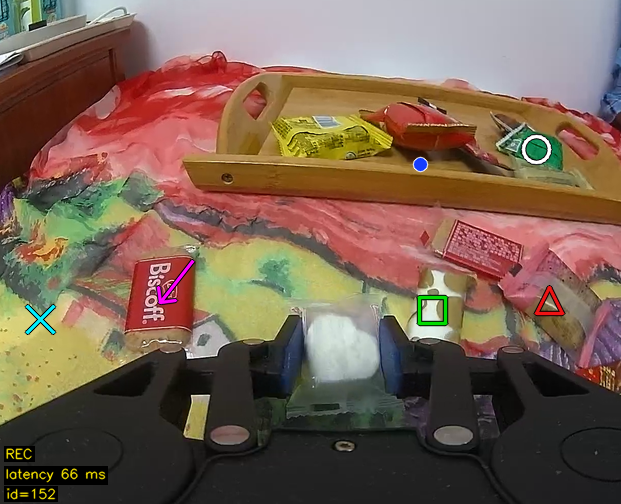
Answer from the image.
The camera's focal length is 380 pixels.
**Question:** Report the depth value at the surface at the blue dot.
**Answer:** 28.2 cm

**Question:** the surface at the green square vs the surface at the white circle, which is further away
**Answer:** The surface at the white circle

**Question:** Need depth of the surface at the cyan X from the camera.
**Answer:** 17.7 cm

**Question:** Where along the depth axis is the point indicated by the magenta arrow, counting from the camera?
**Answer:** 18.1 cm

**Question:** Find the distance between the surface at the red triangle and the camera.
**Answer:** 16.6 cm

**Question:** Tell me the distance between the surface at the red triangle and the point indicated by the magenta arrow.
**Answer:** 19.7 cm

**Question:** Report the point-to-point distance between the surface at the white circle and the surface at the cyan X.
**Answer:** 39.6 cm

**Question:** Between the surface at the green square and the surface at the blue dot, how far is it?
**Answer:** 14.7 cm

